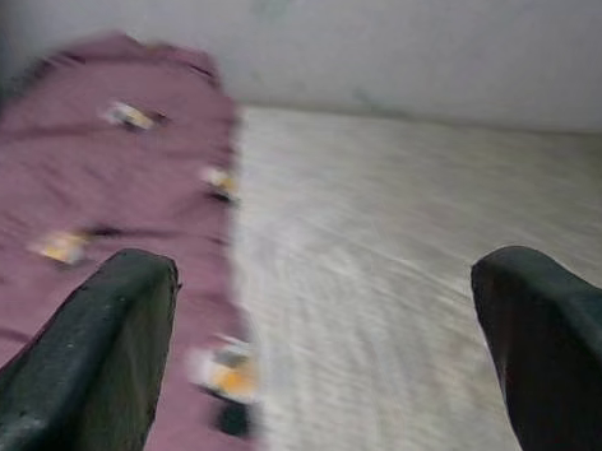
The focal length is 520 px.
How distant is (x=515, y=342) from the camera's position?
0.089m

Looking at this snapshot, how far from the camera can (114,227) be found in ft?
2.531

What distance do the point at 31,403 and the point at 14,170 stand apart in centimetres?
96.0

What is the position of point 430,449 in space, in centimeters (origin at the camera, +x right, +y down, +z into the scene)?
(13.7, 23.8, 55.0)

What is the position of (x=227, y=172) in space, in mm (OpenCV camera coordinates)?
(-136, -98, 964)

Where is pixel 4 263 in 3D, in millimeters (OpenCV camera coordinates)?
(-395, 50, 682)

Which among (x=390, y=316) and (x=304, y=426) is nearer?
(x=304, y=426)

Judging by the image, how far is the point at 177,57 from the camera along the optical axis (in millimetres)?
1285

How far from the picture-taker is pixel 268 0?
1.312 m

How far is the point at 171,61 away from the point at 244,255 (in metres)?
0.684

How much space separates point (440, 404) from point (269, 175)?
0.596m

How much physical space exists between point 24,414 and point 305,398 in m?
0.560

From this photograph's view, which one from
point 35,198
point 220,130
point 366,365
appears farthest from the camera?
point 220,130

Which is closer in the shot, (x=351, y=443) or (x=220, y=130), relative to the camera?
(x=351, y=443)

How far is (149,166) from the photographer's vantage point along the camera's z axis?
0.943 m

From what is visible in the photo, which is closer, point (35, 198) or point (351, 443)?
point (351, 443)

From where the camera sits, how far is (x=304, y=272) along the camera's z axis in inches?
31.09

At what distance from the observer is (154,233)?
30.41 inches

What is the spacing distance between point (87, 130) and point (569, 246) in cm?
95.5

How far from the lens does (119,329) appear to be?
0.228 ft

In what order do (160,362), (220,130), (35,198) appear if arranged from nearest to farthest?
(160,362)
(35,198)
(220,130)

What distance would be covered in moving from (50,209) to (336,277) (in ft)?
1.493

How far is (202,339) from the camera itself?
0.602m
